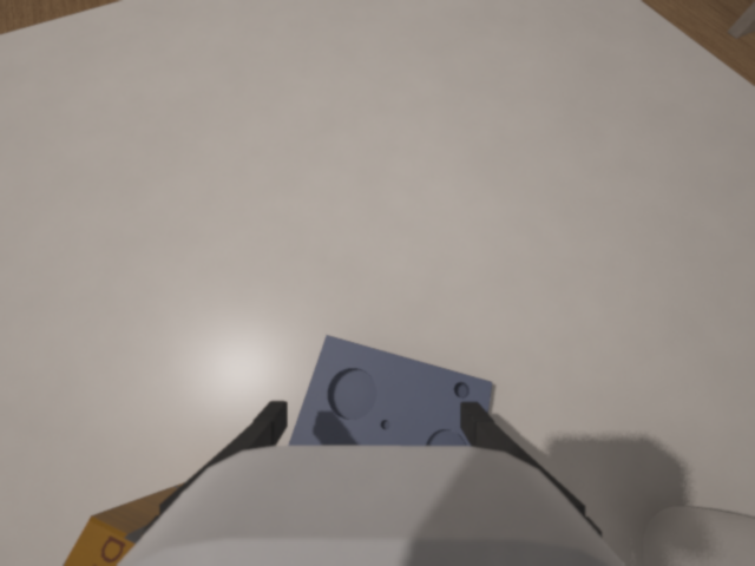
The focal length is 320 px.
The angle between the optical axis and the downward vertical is 22 deg.
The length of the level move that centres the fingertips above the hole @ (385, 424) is 0.008 metres.
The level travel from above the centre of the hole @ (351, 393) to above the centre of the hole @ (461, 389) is 0.066 metres.
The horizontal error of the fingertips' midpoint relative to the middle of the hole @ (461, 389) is 0.054 metres.
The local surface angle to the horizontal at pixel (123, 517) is 90 deg.
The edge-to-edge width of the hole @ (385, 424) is 0.005 metres.
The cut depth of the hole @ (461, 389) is 0.008 metres.
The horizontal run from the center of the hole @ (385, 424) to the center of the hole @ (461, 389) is 0.050 metres.
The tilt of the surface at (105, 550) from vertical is 90 deg.
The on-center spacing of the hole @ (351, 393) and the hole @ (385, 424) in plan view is 0.027 metres.
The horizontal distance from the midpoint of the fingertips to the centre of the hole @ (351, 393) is 0.019 metres.
